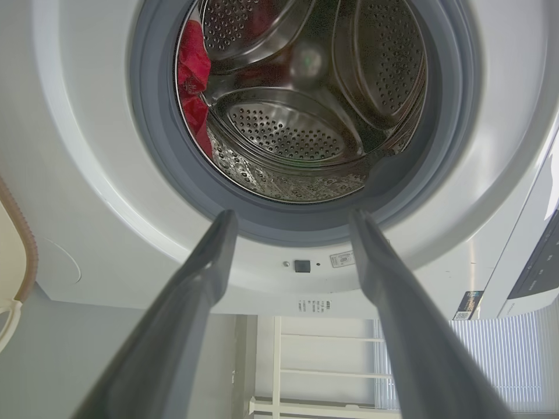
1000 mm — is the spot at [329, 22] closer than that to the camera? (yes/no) yes
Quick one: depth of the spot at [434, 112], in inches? about 10.6 in
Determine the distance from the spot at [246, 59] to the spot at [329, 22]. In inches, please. about 8.1 in
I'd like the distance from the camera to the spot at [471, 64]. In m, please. about 0.239 m
